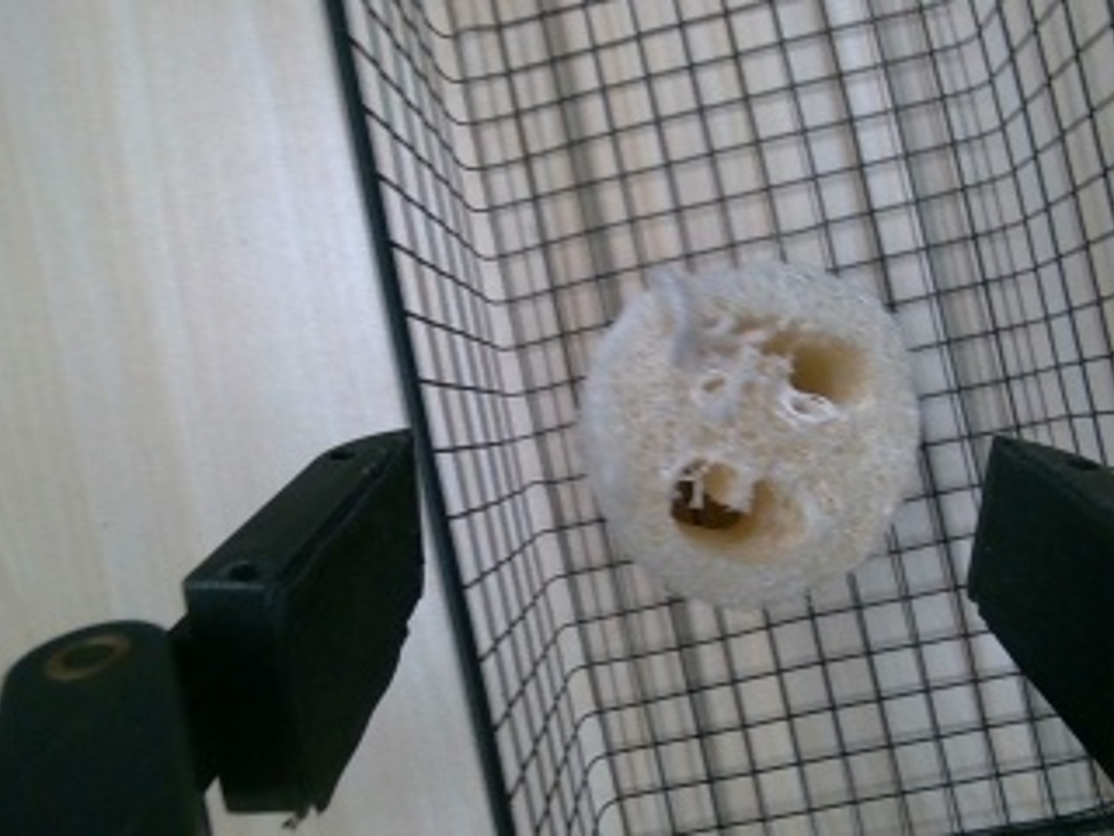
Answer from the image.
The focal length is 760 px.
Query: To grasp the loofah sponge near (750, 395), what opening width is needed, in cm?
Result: 5.9 centimetres
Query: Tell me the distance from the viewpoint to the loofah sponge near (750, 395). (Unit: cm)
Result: 12.9 centimetres
